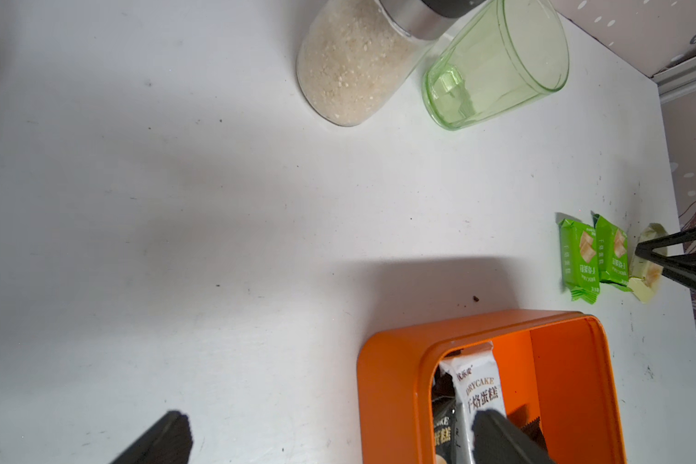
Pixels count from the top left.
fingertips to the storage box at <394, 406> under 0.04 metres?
no
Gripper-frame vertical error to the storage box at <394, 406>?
down: 0.056 metres
